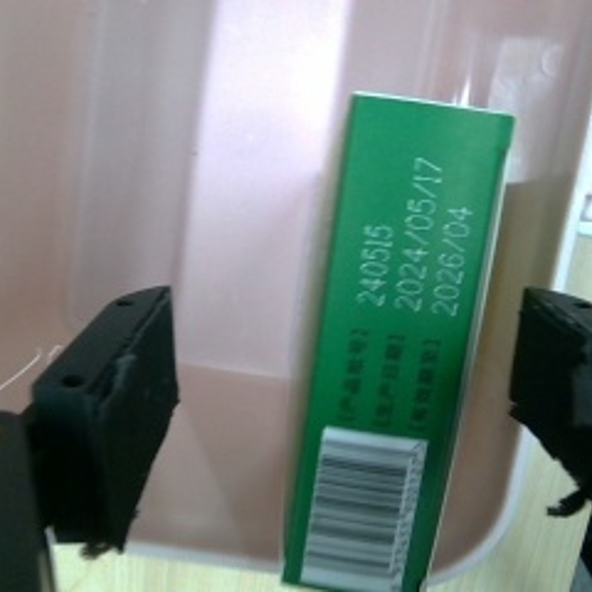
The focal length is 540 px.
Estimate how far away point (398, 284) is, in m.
0.094
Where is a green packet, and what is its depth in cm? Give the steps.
Pixel: (423, 156)
Edge pixels: (318, 335), (466, 360)
Size in pixels = √((466 − 318)² + (360 − 335)²) = 150 px
True size ≈ 2.7 cm
Depth = focal length × true size / size in pixels = 540 × 2.7 / 150 = 9.7 cm
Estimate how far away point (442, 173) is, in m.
0.091
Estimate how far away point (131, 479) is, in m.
0.078
